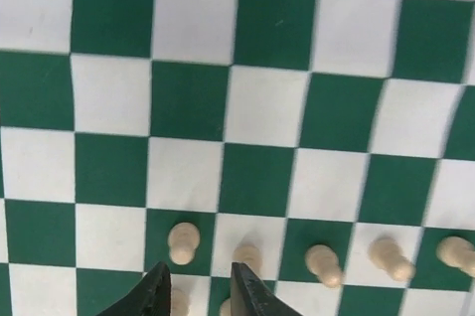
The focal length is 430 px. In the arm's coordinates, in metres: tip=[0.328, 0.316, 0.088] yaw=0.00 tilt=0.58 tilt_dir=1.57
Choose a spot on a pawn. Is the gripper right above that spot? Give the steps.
Pawn: pixel (183, 237)
Where the gripper would land: (202, 208)
Error right in the image ~ -0.010 m
Error up in the image ~ -0.013 m
Image right, in the arm's axes = (cos(yaw), sin(yaw)) = (cos(0.00), sin(0.00)) = (1.000, 0.000)
Image up, in the arm's axes = (-sin(yaw), cos(yaw)) = (0.000, 1.000)
Move = error right * image right + error up * image up = -0.010 * (1.000, 0.000) + (-0.013) * (0.000, 1.000) = (-0.010, -0.013) m
Target = tip + move = (0.328, 0.316) + (-0.010, -0.013) = (0.318, 0.303) m
Distance to move = sqrt((-0.010)**2 + (-0.013)**2) = 0.016 m
Lined up (within 0.02 m)? 0.016 < 0.02, so yes
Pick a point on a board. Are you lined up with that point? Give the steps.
Board: pixel (294, 111)
Where the gripper would land: (202, 208)
Error right in the image ~ 0.045 m
Error up in the image ~ 0.050 m
Image right, in the arm's axes = (cos(yaw), sin(yaw)) = (cos(0.00), sin(0.00)) = (1.000, 0.000)
Image up, in the arm's axes = (-sin(yaw), cos(yaw)) = (0.000, 1.000)
Move = error right * image right + error up * image up = 0.045 * (1.000, 0.000) + 0.050 * (0.000, 1.000) = (0.045, 0.050) m
Target = tip + move = (0.328, 0.316) + (0.045, 0.050) = (0.373, 0.366) m
Distance to move = sqrt(0.045**2 + 0.050**2) = 0.067 m
Lined up (within 0.02 m)? 0.067 >= 0.02, so no
